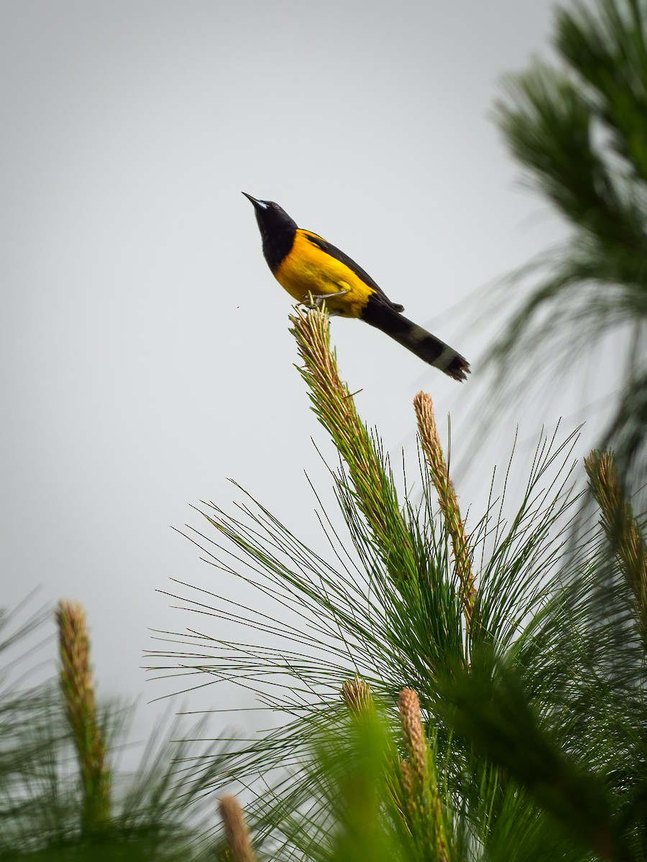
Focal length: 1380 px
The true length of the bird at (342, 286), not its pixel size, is 20.5 centimetres.
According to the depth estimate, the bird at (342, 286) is 96.5 centimetres from the camera.
